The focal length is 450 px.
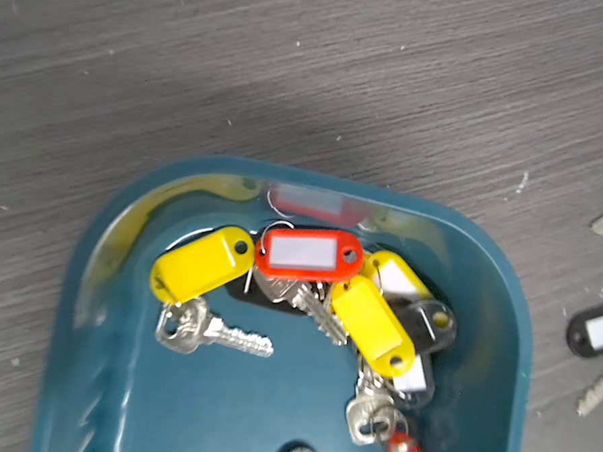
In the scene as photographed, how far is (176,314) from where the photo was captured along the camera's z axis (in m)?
0.20

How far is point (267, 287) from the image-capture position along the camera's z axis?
8.04 inches

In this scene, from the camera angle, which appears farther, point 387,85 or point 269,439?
point 387,85

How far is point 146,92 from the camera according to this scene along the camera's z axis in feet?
0.69

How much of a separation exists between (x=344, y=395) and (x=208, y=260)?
89 mm

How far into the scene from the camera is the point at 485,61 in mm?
248

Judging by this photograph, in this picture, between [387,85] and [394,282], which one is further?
[387,85]

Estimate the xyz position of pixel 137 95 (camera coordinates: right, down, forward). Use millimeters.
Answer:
(-75, -55, 208)

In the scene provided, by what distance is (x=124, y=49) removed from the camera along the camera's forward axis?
0.21m

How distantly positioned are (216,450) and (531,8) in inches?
10.46

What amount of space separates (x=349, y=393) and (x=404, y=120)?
12.9 centimetres

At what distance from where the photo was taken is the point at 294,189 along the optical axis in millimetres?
157

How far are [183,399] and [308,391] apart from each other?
0.06 m

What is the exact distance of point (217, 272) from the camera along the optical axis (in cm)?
19.5

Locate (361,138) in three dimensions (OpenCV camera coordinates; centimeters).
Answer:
(2.9, -4.0, 23.0)

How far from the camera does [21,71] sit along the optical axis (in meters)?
0.20

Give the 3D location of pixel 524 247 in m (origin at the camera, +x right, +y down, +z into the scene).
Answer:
(0.117, 0.012, 0.245)

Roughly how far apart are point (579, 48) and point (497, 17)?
0.05 meters

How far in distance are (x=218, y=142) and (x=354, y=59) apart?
3.07 inches

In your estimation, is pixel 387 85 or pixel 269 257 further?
pixel 387 85

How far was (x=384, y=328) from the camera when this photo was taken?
19.9cm
